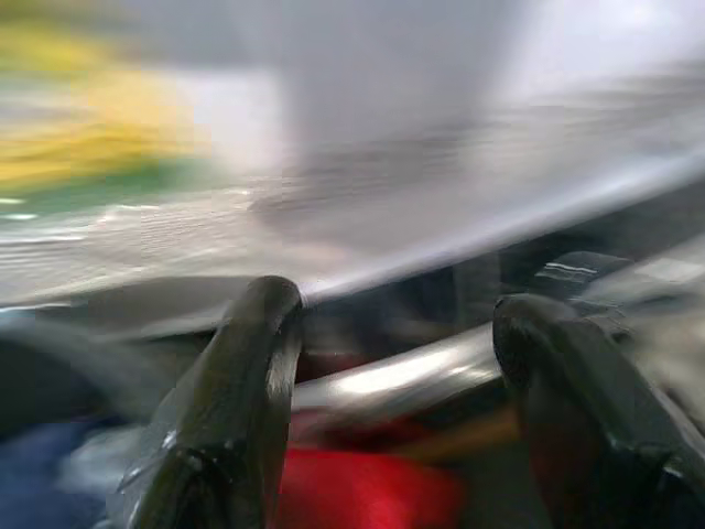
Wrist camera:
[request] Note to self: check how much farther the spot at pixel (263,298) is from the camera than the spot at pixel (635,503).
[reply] 0.027 m
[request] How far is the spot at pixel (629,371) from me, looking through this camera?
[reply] 0.066 m
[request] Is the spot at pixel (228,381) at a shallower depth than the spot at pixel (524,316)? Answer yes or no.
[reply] yes
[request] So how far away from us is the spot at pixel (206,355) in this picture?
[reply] 0.070 m
